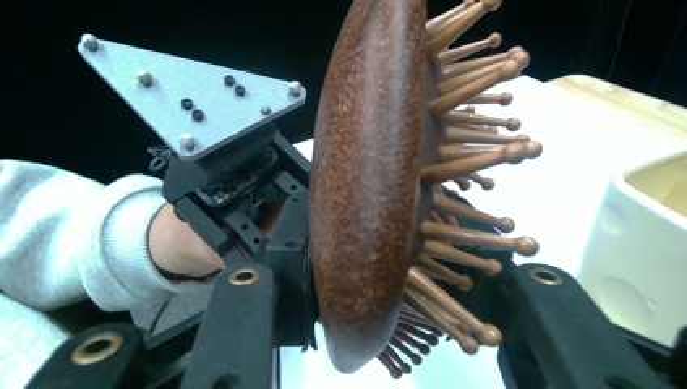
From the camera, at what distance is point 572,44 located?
47.04 inches

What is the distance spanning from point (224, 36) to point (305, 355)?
627 millimetres

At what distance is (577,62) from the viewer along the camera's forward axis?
1.252m

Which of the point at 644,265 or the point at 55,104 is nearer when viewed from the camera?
the point at 644,265

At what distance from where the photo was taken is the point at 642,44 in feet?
3.894

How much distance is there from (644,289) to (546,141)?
0.256m

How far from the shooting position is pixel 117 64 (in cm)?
14.7

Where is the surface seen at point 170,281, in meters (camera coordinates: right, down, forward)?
(-0.128, 0.064, 0.263)

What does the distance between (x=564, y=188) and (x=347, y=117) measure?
1.161 feet

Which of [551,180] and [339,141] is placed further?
[551,180]

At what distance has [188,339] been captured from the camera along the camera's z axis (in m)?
0.066

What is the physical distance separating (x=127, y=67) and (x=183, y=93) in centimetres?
2.7

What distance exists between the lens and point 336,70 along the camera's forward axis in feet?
0.212

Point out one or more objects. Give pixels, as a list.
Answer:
- pins [473,170]

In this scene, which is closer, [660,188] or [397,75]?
[397,75]

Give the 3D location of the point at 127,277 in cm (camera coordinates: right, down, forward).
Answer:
(-16.3, 6.3, 26.6)

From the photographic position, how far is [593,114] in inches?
16.86

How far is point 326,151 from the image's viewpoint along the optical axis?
6.4 centimetres
